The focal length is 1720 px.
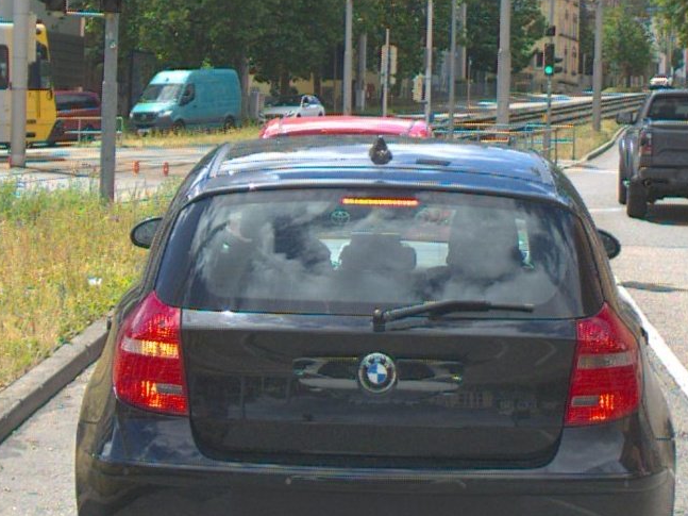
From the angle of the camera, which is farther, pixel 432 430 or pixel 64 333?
pixel 64 333

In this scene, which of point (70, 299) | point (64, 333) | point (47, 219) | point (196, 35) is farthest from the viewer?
point (196, 35)

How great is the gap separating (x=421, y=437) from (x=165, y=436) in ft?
2.12

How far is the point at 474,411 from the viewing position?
14.3 ft

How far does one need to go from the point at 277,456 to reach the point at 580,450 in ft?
2.53

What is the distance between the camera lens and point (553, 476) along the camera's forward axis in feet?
14.1

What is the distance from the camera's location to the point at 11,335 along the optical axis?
9.98m

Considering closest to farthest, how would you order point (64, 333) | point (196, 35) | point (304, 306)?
1. point (304, 306)
2. point (64, 333)
3. point (196, 35)

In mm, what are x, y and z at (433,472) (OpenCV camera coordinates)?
(227, 519, 4450)

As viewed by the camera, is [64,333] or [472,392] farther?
[64,333]

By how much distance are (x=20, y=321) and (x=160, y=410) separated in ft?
20.6

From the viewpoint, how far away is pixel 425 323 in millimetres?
4512

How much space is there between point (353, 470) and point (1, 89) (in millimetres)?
41706

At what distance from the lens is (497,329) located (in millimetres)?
4426

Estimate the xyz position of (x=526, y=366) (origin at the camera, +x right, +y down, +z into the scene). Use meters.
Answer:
(0.48, 0.27, 4.51)

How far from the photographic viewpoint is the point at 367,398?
14.5 feet

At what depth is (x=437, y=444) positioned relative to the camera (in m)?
4.34

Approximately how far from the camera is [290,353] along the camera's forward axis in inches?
171

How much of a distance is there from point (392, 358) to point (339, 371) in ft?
0.47

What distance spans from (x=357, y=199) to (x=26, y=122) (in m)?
36.1

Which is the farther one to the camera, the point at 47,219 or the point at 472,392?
the point at 47,219

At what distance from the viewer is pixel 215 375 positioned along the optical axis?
454 cm

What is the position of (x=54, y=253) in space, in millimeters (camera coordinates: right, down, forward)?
(-2237, -34, 13254)
